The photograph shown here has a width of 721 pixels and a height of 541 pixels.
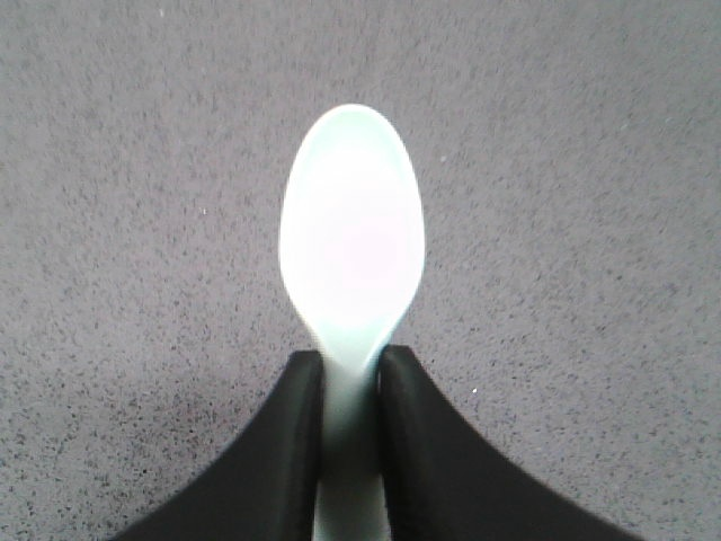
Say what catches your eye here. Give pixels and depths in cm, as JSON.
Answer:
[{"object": "grey counter", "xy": [586, 169], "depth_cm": 48.2}]

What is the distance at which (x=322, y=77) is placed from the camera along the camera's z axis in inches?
19.48

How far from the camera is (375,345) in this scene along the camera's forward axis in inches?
5.00

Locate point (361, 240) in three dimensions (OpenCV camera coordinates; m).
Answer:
(0.004, -0.002, 0.135)

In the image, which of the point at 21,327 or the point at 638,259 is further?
the point at 638,259

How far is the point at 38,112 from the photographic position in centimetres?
42.9

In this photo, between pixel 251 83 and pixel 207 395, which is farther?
pixel 251 83

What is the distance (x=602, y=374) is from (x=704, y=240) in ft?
0.55

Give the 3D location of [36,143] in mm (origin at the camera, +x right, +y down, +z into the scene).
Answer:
(-227, -76, 415)

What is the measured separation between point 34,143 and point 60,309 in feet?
0.46

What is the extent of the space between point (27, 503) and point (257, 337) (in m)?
0.15

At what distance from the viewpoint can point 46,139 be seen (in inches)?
16.45

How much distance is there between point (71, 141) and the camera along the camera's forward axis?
0.42 m

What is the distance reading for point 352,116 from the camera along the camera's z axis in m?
0.14

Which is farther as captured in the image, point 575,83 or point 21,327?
point 575,83

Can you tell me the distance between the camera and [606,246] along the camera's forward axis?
0.44m

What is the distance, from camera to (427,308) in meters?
0.39

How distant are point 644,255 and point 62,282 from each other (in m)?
0.42
